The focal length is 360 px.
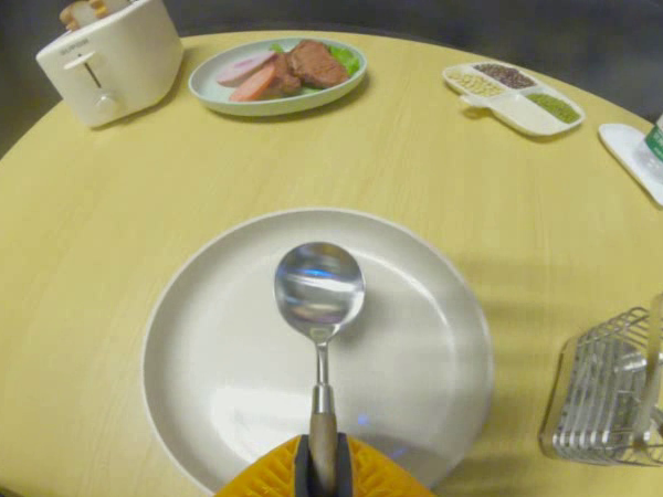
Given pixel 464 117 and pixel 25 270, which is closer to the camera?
pixel 25 270

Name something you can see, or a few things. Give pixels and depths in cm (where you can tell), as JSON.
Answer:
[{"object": "wire cutlery holder", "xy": [627, 391]}, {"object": "divided tray", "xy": [513, 96], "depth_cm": 37.8}, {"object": "spoon", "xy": [319, 308], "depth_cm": 18.2}, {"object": "white plate", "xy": [212, 380], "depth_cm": 21.3}, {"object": "toaster", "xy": [113, 57]}]

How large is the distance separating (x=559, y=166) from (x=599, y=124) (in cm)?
18.1

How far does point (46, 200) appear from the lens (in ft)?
1.10

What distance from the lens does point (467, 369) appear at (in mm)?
202

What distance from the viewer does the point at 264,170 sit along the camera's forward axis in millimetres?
327

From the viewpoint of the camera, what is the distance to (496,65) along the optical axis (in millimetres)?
429

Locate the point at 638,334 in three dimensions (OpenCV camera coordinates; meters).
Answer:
(0.218, 0.056, 0.181)

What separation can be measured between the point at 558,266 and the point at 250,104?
13.02 inches

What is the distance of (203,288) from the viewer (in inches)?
9.26

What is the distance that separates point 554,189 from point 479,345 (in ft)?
0.70

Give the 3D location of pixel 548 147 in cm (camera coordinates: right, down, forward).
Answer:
(23.9, -14.1, 34.0)

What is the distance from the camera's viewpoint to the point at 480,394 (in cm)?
18.4

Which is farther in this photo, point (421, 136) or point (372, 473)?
point (421, 136)

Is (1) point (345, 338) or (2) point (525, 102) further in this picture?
(2) point (525, 102)

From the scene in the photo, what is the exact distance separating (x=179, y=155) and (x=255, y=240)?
0.18 metres

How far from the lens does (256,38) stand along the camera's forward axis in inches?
20.73

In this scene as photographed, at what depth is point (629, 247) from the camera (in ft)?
0.88
